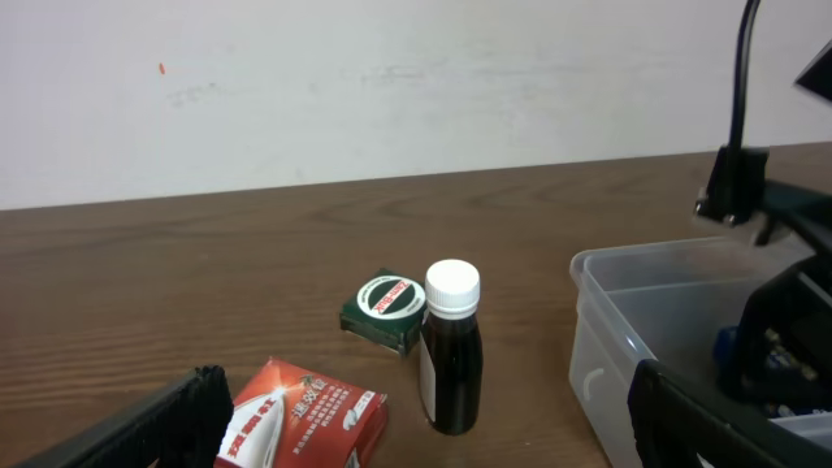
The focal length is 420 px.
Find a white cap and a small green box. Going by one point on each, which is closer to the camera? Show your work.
White cap: at (451, 281), depth ≈ 22.5 cm
Small green box: at (382, 312), depth ≈ 33.5 cm
Comparison: 22.5 < 33.5
Closer: white cap
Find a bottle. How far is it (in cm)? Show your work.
Location: (451, 343)
Edges: (420, 347), (481, 347)
Size in the image = 481 - 420 = 61 px
True size ≈ 3.6 cm
Depth = focal length * true size / size in the image = 420 * 3.6 / 61 = 24.8 cm
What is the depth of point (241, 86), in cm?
52.1
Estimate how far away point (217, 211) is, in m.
0.550
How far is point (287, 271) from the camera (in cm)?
43.2
